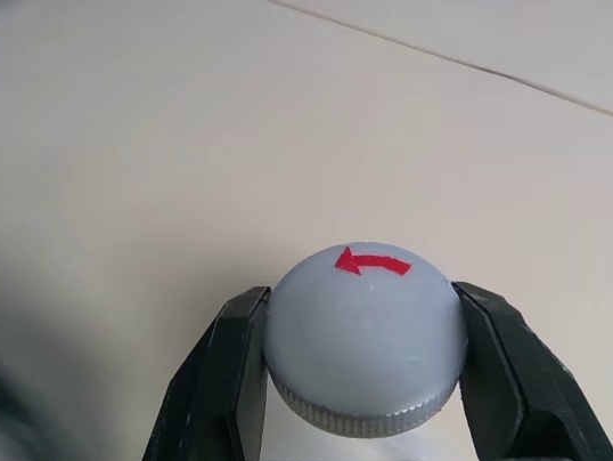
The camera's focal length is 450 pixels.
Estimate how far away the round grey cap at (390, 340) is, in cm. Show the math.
Physical size ≈ 5.0 cm
Edges: (264, 340), (467, 340)
Size in the image = 467 - 264 = 203 px
Depth = focal length * physical size / size in the image = 450 * 5.0 / 203 = 11.1 cm
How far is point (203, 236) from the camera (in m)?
0.290
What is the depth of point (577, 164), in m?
0.311
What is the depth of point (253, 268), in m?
0.272
